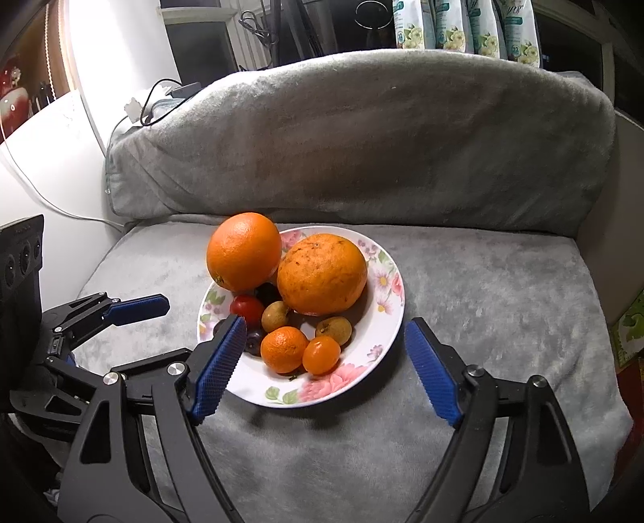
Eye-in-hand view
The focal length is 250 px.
need distance the point at <296, 332> to the point at <341, 230>
A. 11.6cm
B. 23.9cm
C. 5.6cm
A.
The point at <281, 413> or the point at <215, 283>, farther from camera?
A. the point at <215, 283>
B. the point at <281, 413>
A.
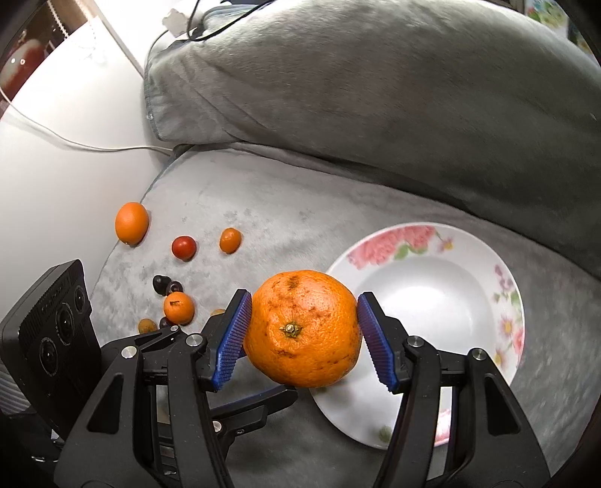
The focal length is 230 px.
need distance the point at <326, 181> to the point at <471, 350>
A. 39.9cm
B. 22.9cm
B.
The point at <471, 350> or the point at <360, 262>, farther from camera?
A. the point at <471, 350>
B. the point at <360, 262>
B.
